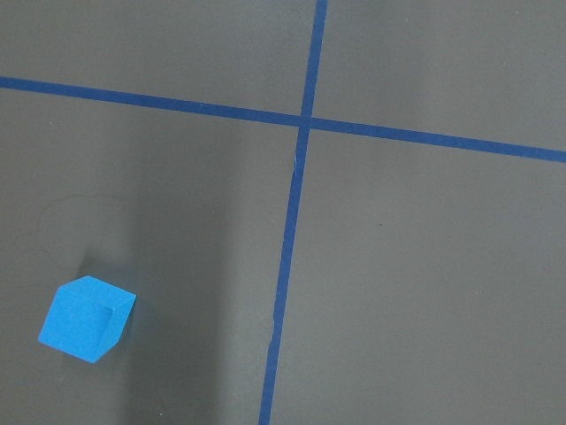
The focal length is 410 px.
Input: Please report the distance between the lens and point <120, 312>.
Options: 23.8 cm | 34.6 cm | 16.4 cm | 11.3 cm
Output: 34.6 cm
Input: From point <177, 65>, how far is point <120, 312>?
Options: 43.4 cm | 163.8 cm | 22.3 cm | 84.3 cm
Output: 22.3 cm
Input: dist point <197, 222> to point <281, 83>?
Options: 14.9 cm | 34.3 cm | 9.8 cm | 22.6 cm
Output: 14.9 cm
Input: How far from point <122, 287> is point <497, 260>?
Options: 11.1 cm | 19.7 cm | 34.9 cm | 61.9 cm
Output: 34.9 cm
Input: Give me the depth of point <197, 222>.
Options: 18.7 cm | 37.7 cm
Output: 37.7 cm
Input: So how far away from us is point <497, 260> in this picture?
Options: 59.9 cm | 37.9 cm | 94.6 cm | 24.0 cm
Output: 37.9 cm
Input: How far into the scene is point <122, 287>, counting from the camera?
Options: 139.4 cm | 267.6 cm | 72.6 cm | 37.8 cm
Output: 37.8 cm
